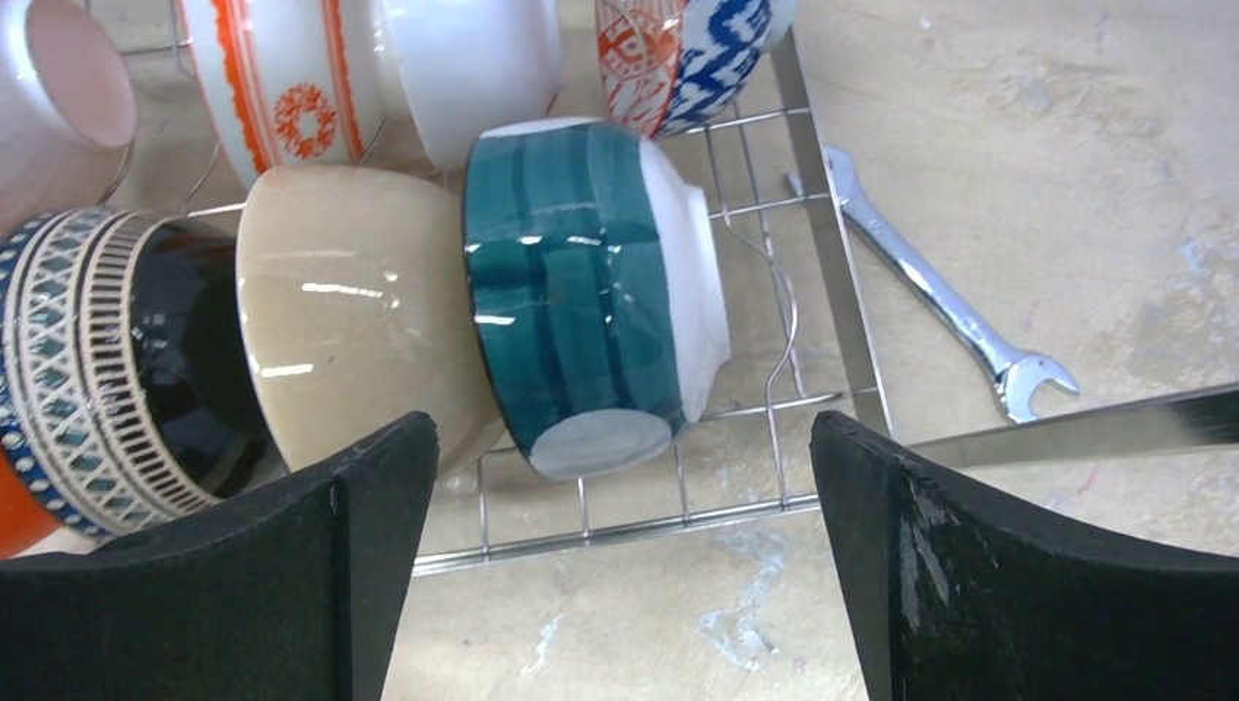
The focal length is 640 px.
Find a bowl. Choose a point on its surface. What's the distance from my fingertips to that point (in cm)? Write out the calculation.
Where the fingertips would meet: pixel (624, 426), depth ≈ 15.0 cm
Bowl: pixel (599, 313), depth ≈ 15.8 cm
Forward = object depth - fingertip depth = 15.8 - 15.0 = 0.8 cm
Right of the fingertips ≈ -0.6 cm
Down from the fingertips ≈ -2.7 cm
Distance = sqrt(forward^2 + right^2 + down^2) = sqrt(0.8^2 + (-0.6)^2 + (-2.7)^2) = 2.9 cm
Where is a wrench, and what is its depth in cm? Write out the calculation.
Position in the image: (1022, 368)
Opposite edges: (836, 193), (1034, 391)
Size in the image = sqrt((1034 - 836)^2 + (391 - 193)^2) = 280 px
True size ≈ 12.9 cm
Depth = focal length * true size / size in the image = 640 * 12.9 / 280 = 29.5 cm
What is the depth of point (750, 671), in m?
0.28
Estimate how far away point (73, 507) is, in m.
0.17
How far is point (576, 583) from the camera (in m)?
0.28
